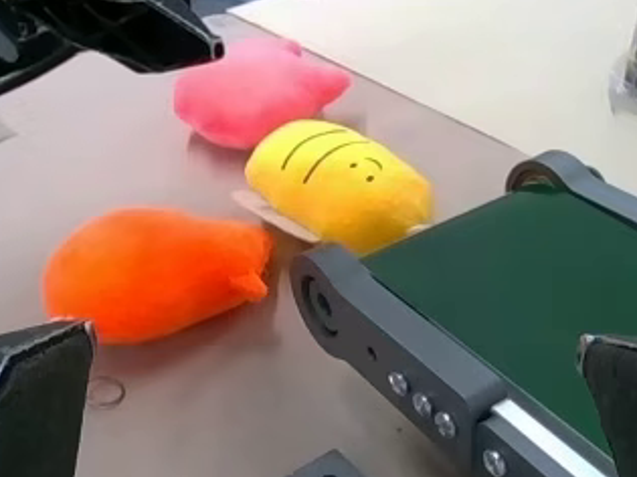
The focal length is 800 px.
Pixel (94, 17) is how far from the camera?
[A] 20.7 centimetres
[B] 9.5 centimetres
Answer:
[A] 20.7 centimetres
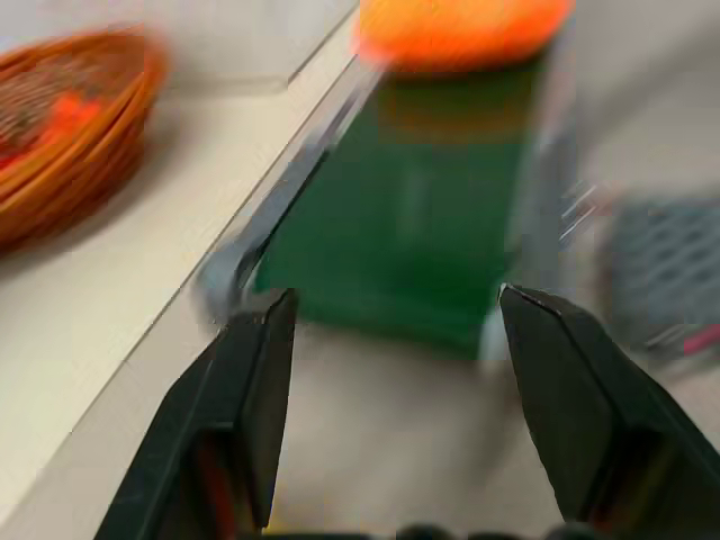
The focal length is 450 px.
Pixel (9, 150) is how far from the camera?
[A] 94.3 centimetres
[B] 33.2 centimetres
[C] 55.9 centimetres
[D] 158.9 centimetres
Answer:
[B] 33.2 centimetres
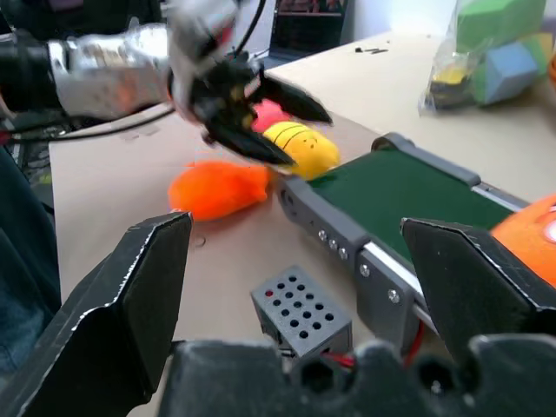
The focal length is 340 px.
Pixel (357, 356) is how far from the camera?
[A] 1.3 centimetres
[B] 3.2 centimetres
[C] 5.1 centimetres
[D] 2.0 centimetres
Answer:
[C] 5.1 centimetres
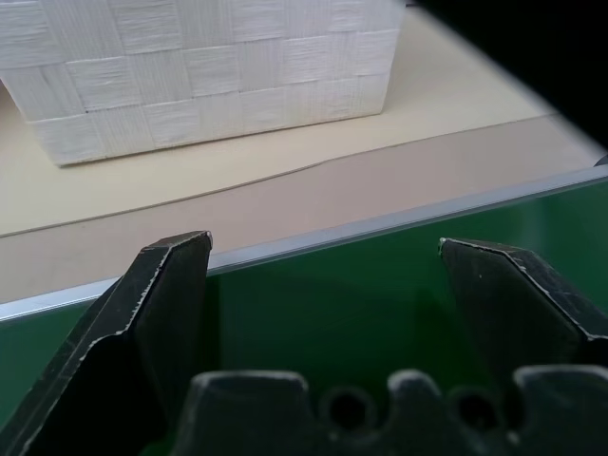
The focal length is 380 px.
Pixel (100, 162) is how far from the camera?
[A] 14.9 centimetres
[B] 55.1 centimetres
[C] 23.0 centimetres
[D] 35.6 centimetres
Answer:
[C] 23.0 centimetres
